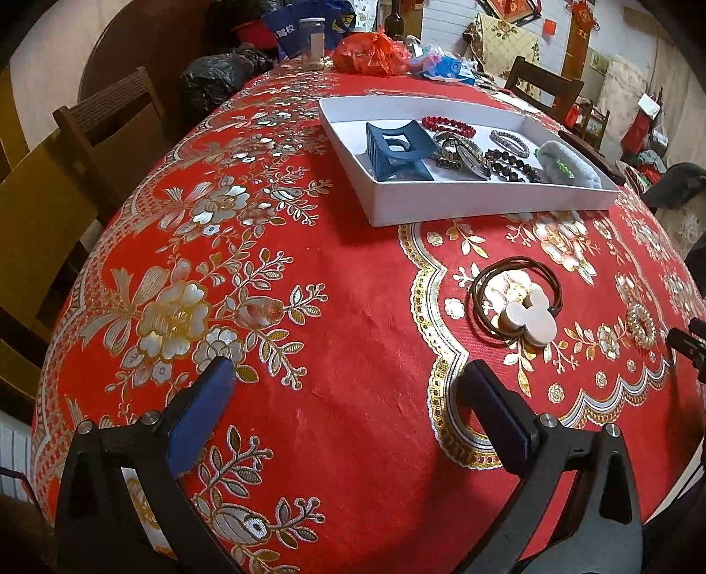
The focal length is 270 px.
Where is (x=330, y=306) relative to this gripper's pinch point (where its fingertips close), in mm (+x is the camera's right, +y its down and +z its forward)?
(-9, -26, 4)

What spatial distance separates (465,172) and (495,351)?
0.167 metres

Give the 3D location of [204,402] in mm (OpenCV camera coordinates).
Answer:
(-53, 41, 83)

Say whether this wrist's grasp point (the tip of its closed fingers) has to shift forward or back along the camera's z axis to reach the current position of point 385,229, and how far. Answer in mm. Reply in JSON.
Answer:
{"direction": "forward", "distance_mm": 38}

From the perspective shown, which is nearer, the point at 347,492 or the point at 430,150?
the point at 347,492

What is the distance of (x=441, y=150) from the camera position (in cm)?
20.7

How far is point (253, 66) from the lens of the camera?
2.344 ft

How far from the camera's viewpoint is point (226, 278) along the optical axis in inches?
5.69

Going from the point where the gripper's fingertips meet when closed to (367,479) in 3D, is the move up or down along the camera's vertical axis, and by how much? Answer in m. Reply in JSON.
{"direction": "down", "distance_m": 0.040}

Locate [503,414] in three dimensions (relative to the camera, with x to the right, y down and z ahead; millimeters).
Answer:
(52, 42, 74)

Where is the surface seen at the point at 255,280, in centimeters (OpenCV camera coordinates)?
(-5.2, -0.5, 14.4)

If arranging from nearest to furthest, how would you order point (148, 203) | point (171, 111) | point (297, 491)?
1. point (297, 491)
2. point (148, 203)
3. point (171, 111)

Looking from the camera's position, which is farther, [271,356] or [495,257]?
[495,257]

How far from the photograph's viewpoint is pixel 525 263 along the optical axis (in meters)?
0.153

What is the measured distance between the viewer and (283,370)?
0.115 meters

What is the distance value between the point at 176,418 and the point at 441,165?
25.2 cm

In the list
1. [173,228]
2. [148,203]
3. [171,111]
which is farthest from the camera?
[171,111]

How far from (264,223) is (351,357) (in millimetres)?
108

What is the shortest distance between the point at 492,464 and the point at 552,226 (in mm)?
197

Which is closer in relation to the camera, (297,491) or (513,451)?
(513,451)

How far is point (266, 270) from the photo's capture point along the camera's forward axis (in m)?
0.148

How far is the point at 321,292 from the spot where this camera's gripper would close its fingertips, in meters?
0.037

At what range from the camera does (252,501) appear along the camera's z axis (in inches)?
3.11

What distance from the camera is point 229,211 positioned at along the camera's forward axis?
182mm

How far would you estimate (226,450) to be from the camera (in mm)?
91

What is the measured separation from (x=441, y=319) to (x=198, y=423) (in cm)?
11.7

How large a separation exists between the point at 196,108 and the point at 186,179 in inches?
24.80
